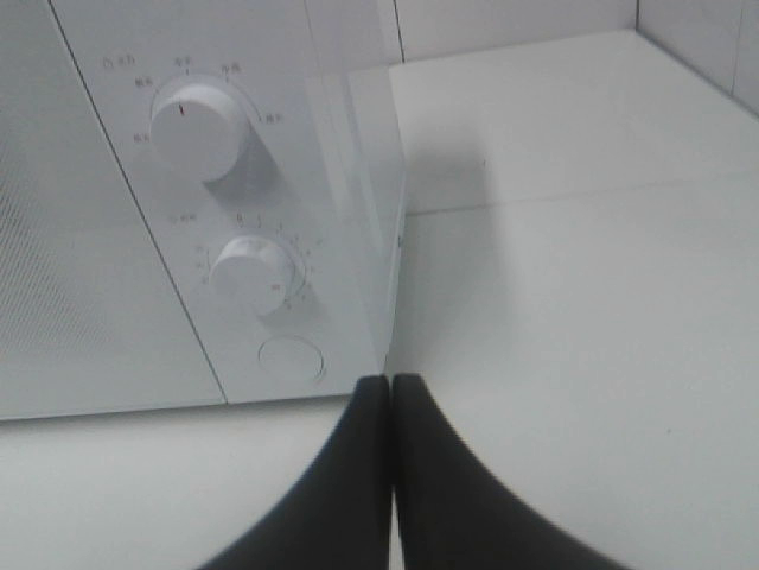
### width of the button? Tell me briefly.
I'd put it at 3.5 cm.

